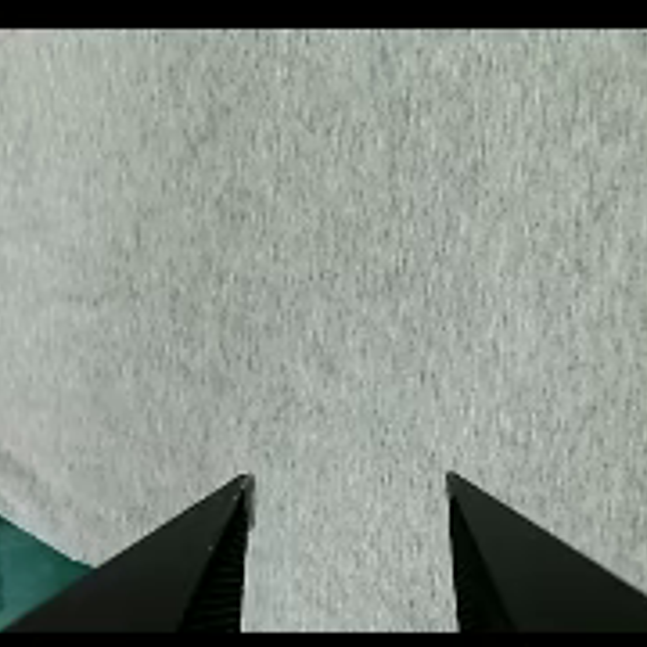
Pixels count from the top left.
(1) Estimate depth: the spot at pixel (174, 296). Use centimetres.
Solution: 36.5 centimetres
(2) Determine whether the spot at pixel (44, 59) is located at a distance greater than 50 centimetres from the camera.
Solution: No
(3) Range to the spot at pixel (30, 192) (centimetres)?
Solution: 39.8 centimetres
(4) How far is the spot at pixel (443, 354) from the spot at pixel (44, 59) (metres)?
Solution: 0.229 metres
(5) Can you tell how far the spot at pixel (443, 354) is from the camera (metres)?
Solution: 0.307 metres
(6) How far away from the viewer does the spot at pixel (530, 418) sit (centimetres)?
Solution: 29.5 centimetres
